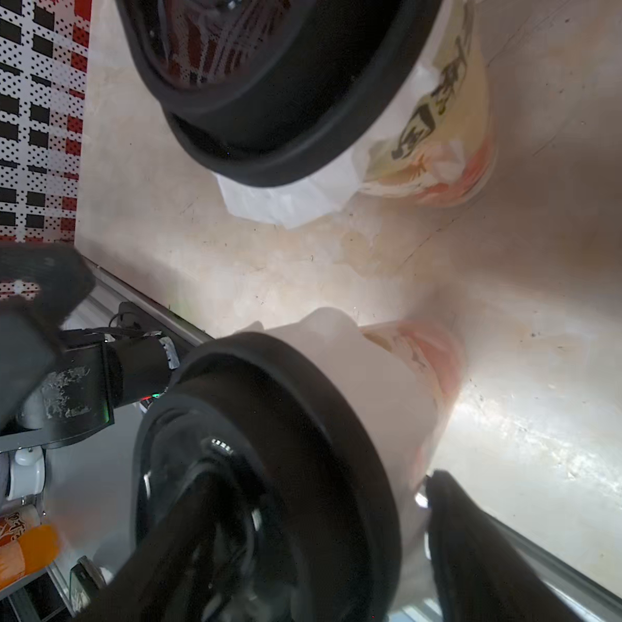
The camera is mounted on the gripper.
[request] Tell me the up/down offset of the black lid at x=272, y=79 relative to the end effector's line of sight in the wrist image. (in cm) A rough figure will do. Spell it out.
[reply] Nine centimetres up
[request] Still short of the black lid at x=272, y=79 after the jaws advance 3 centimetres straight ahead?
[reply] No
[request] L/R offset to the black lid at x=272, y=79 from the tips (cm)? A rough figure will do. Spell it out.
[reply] One centimetre to the left
